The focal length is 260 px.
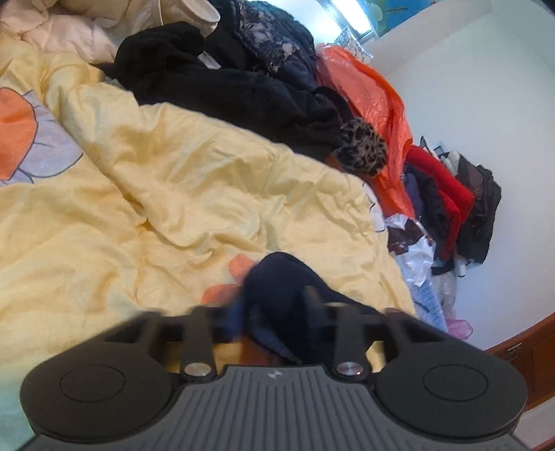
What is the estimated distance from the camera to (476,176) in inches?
49.05

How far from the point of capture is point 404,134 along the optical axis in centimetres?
55.2

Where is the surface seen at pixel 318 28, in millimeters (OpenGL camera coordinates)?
(326, 1470, -1446)

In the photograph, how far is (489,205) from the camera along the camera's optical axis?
3.958ft

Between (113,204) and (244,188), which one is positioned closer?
(113,204)

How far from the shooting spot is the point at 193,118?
0.18 meters

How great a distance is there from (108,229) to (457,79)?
8.766ft

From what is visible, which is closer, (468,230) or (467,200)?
(467,200)

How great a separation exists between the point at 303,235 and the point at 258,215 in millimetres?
46

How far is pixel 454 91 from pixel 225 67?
2337 mm

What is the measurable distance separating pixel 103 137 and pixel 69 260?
0.08 m

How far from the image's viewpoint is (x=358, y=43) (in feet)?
4.54

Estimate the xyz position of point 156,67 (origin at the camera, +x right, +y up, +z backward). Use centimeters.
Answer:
(-9.8, 13.6, -16.8)

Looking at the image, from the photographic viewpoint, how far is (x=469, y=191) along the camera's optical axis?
3.668 feet

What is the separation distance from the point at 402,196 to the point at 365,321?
626 millimetres

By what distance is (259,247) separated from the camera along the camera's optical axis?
0.642ft

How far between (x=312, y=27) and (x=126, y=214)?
6.459ft

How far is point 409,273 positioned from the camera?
0.53m

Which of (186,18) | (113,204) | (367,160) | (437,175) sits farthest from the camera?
(437,175)

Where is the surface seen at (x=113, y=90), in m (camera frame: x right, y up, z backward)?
(-0.112, 0.098, -0.135)

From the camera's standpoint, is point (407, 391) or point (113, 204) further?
point (113, 204)

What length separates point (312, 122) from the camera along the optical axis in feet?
0.89

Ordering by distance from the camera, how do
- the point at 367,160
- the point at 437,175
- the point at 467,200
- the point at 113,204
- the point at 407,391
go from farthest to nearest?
the point at 437,175 > the point at 467,200 > the point at 367,160 > the point at 113,204 > the point at 407,391
